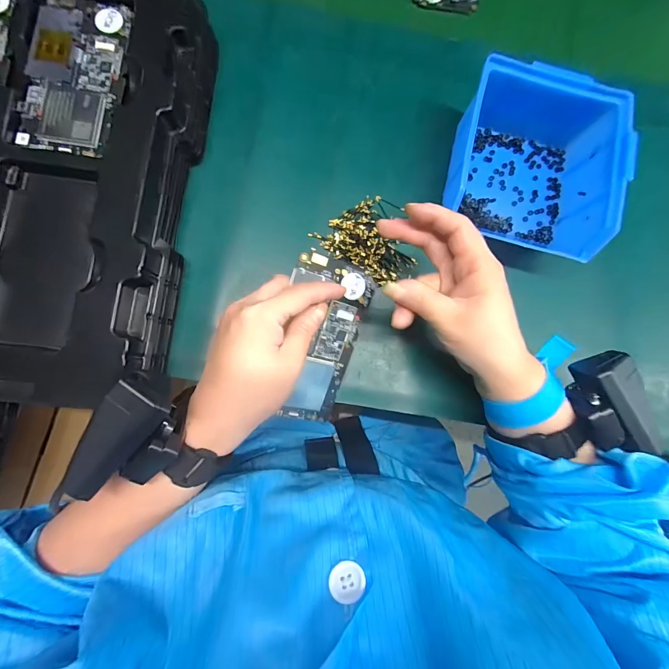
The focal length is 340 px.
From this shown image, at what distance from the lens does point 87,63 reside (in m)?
0.259

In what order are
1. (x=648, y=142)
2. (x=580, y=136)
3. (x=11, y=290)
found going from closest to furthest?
1. (x=11, y=290)
2. (x=580, y=136)
3. (x=648, y=142)

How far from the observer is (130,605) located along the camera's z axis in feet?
0.563

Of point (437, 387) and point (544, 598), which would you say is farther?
point (437, 387)

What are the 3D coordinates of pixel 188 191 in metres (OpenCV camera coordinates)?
(-0.126, -0.123, 0.292)

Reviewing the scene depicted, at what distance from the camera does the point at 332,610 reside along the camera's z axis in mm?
177

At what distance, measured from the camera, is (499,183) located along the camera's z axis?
1.033 ft

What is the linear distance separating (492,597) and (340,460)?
7.43 inches

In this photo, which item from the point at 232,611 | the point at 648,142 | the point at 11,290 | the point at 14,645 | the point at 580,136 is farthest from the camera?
the point at 648,142

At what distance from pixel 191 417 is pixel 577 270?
36.3 cm

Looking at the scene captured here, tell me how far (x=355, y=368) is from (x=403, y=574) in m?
0.146

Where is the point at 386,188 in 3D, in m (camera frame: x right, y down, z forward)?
(0.047, -0.133, 0.308)

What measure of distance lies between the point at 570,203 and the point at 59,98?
422 millimetres

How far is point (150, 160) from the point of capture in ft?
0.820

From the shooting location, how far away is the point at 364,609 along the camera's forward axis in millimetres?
178

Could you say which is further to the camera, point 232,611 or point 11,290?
point 11,290

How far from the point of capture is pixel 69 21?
259mm

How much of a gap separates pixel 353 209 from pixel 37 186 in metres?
0.244

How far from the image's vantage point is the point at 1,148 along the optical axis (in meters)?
0.245

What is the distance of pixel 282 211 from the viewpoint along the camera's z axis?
0.302 m

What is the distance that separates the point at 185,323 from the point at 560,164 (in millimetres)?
372

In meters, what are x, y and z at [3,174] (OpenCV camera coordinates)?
(-0.238, -0.116, 0.245)

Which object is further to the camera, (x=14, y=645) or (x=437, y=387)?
(x=437, y=387)
